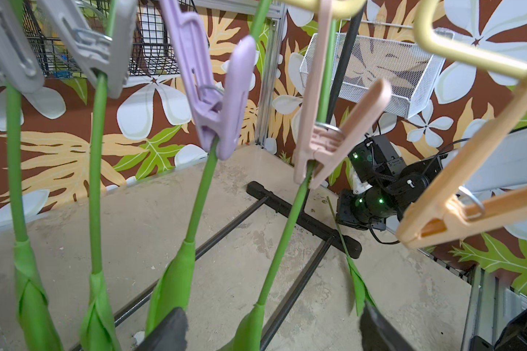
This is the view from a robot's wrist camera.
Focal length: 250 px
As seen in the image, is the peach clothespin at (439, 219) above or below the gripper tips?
above
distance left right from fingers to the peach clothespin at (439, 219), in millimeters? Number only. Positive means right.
73
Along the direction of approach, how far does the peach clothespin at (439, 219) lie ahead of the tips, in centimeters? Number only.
3.0
